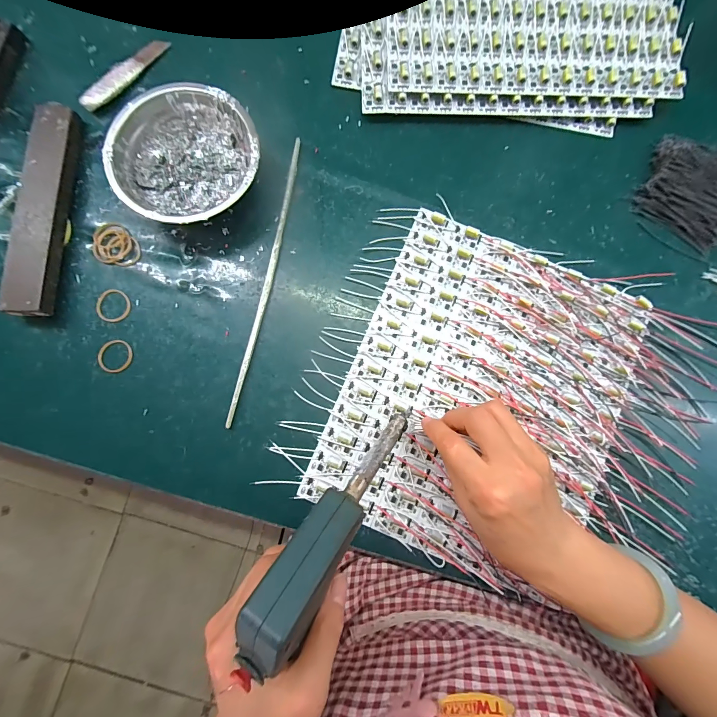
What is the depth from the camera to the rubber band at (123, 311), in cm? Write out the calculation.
Opposite edges: (95, 306), (131, 306)
Real span across the line of sight ≈ 3.3 cm
Span in the image = 131 − 95 = 36 px
Focal length ≈ 330 px
Depth = focal length × real span ÷ span in the image = 330 × 3.3 ÷ 36 = 30.2 cm
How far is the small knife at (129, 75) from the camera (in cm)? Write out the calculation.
Opposite edges: (84, 108), (162, 40)
Real span across the line of sight ≈ 10.0 cm
Span in the image = √((162 − 84)² + (108 − 40)²) = 103 px
Depth = focal length × real span ÷ span in the image = 330 × 10.0 ÷ 103 = 32.0 cm
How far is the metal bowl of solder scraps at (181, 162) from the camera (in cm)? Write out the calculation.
Opposite edges: (102, 153), (260, 153)
Real span across the line of sight ≈ 14.4 cm
Span in the image = 260 − 102 = 158 px
Depth = focal length × real span ÷ span in the image = 330 × 14.4 ÷ 158 = 30.1 cm
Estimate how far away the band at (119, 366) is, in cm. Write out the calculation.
Opposite edges: (96, 356), (133, 356)
Real span across the line of sight ≈ 3.4 cm
Span in the image = 133 − 96 = 37 px
Depth = focal length × real span ÷ span in the image = 330 × 3.4 ÷ 37 = 30.3 cm
